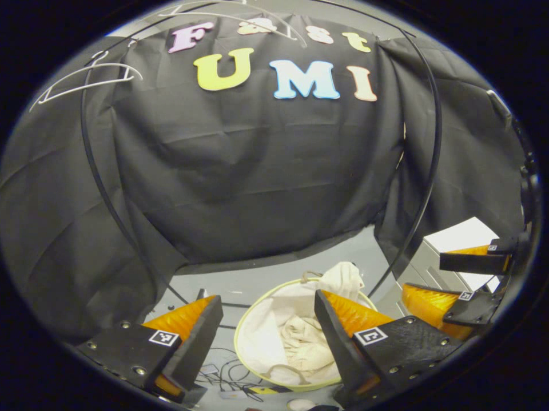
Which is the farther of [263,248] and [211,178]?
[263,248]

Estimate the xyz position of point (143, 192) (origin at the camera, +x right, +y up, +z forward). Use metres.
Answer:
(-0.660, 0.081, 0.753)

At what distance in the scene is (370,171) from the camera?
3.249 feet

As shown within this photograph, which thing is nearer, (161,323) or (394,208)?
(161,323)

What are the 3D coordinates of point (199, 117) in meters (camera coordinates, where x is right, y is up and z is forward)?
(-0.331, 0.453, 0.680)

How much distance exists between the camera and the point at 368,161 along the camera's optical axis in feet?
3.118

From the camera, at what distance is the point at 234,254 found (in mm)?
1117

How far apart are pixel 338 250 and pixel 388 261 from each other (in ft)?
1.287

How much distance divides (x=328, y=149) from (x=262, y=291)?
973 millimetres

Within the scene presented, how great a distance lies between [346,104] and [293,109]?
0.303 metres

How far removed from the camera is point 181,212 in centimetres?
88.0

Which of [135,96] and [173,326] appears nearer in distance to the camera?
[173,326]

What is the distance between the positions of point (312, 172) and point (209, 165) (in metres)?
0.507

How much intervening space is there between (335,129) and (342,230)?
2.501 feet

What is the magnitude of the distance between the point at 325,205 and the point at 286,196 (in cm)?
25.4

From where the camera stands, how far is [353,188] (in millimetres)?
1017

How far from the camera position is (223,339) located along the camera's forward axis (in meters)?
0.662

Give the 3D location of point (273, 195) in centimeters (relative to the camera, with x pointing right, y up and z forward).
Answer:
(-0.4, 5.8, 93.3)

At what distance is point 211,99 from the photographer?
26.15 inches

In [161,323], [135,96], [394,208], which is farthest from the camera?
[394,208]

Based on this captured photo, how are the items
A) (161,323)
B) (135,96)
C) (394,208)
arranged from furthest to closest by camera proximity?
(394,208) > (135,96) > (161,323)

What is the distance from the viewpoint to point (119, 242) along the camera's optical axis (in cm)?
62.5

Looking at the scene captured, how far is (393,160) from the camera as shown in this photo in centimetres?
97.1
